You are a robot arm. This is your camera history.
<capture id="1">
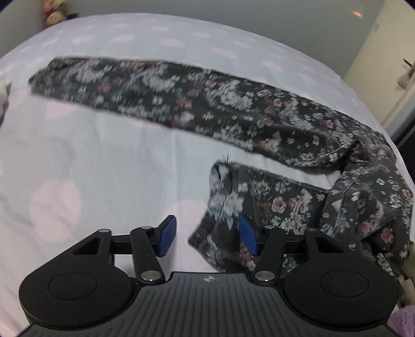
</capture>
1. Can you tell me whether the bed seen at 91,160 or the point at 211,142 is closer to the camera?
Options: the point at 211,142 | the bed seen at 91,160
the bed seen at 91,160
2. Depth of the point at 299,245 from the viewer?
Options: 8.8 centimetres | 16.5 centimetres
8.8 centimetres
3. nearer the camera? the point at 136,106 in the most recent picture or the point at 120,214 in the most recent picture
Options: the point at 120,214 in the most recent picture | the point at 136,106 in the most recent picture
the point at 120,214 in the most recent picture
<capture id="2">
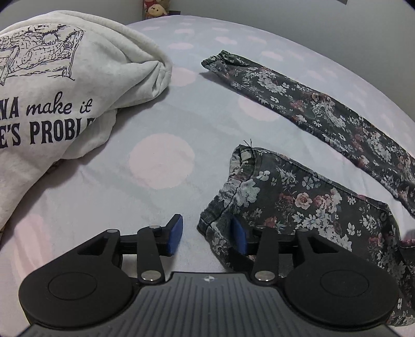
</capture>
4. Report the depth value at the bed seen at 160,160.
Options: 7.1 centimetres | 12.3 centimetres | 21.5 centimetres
21.5 centimetres
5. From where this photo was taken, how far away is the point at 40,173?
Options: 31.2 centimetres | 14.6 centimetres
14.6 centimetres
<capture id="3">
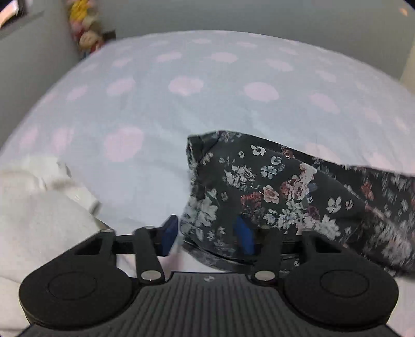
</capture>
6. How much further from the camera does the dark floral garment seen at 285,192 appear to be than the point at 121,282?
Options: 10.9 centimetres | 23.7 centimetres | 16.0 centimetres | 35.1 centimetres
10.9 centimetres
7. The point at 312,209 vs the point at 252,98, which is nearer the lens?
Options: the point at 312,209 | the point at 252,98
the point at 312,209
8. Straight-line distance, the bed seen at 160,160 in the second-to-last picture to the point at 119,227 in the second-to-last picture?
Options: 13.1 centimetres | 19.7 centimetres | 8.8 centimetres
8.8 centimetres
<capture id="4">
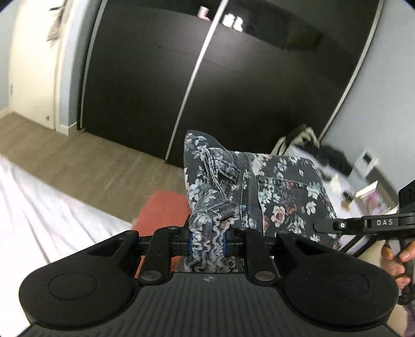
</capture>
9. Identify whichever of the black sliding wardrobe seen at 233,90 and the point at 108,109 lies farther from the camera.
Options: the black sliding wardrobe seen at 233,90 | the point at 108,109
the point at 108,109
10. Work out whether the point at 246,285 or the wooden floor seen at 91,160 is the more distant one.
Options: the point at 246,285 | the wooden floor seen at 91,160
the wooden floor seen at 91,160
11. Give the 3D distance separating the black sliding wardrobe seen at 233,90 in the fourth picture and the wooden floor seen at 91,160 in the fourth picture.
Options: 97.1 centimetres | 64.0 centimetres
97.1 centimetres
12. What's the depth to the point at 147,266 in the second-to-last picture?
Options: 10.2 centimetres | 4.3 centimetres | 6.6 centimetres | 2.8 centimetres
6.6 centimetres
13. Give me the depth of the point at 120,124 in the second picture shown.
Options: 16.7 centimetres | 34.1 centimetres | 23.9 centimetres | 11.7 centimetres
23.9 centimetres
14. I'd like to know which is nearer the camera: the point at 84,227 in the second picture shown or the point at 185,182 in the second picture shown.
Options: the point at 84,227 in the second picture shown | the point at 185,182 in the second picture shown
the point at 84,227 in the second picture shown
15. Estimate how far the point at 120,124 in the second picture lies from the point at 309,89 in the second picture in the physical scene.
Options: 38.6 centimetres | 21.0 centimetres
38.6 centimetres
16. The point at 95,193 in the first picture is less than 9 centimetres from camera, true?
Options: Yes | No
No
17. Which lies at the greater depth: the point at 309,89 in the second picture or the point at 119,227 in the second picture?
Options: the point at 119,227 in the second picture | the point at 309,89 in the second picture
the point at 309,89 in the second picture
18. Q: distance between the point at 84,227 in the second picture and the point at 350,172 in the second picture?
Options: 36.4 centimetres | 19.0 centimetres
36.4 centimetres
